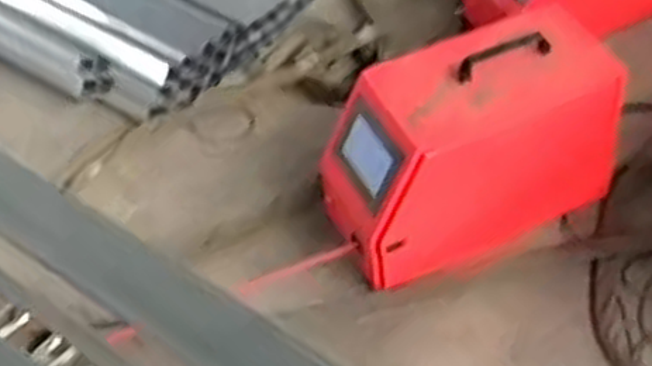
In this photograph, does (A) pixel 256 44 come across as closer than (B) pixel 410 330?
No

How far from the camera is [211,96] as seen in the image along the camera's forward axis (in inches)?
92.83

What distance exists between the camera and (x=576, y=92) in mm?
1866

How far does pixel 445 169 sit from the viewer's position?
1809mm

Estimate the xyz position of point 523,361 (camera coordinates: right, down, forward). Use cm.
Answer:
(36.1, 32.6, 174.3)

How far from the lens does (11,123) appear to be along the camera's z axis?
7.582 ft

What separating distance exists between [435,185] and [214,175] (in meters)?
0.59

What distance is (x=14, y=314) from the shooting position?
948mm

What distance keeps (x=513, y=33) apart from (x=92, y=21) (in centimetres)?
108.6

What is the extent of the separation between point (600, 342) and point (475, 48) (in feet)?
1.95

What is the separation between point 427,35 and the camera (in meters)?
2.55

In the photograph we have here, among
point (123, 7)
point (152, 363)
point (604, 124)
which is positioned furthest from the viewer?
point (123, 7)

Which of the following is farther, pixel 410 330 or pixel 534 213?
pixel 534 213

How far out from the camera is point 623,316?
5.920 feet

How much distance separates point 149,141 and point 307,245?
464mm

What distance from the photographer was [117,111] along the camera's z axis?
7.589 ft

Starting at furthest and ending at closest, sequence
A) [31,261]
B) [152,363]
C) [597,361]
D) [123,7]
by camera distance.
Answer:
[123,7] > [597,361] > [31,261] > [152,363]

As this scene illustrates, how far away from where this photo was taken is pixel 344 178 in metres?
1.91

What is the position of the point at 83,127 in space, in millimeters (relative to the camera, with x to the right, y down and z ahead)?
(-553, -125, 2284)

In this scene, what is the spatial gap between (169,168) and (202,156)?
77 mm

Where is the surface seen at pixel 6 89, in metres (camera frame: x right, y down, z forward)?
(-0.752, -0.218, 2.369)

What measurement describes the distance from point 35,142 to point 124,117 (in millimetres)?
205

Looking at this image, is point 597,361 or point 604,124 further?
point 604,124
